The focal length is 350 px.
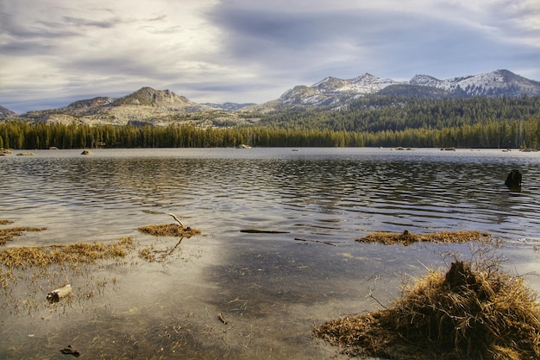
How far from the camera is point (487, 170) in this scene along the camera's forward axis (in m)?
72.4

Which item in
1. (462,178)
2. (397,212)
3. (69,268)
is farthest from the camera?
(462,178)

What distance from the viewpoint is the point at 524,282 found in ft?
42.7

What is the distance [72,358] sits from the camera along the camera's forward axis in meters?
8.32

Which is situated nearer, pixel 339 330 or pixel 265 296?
pixel 339 330

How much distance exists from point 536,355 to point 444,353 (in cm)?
188

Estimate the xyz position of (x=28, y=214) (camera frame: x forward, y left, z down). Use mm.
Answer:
(28297, 19399, 2766)

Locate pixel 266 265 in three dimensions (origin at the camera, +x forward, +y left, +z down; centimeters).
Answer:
(1528, 13, 370)

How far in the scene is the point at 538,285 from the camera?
42.2 feet

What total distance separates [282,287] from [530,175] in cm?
6703

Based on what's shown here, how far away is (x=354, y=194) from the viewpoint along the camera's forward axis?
3941cm

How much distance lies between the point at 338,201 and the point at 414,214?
7.98 m

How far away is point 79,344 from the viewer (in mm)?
8891

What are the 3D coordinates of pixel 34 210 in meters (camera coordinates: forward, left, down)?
(30.09, 20.04, 2.57)

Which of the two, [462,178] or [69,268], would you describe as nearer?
[69,268]

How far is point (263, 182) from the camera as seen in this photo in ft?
170

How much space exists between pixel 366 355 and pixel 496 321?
3194 mm

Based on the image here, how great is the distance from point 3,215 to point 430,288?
31.7 m

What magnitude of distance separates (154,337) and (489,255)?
15.1m

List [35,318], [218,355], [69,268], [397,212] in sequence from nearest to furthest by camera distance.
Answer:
1. [218,355]
2. [35,318]
3. [69,268]
4. [397,212]

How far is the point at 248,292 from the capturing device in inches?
486

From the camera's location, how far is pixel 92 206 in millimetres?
31438

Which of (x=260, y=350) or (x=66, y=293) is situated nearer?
(x=260, y=350)
